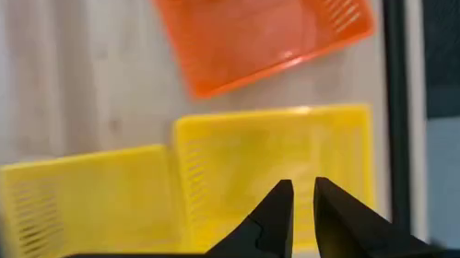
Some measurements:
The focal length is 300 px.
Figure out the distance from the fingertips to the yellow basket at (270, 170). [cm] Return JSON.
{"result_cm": 21}
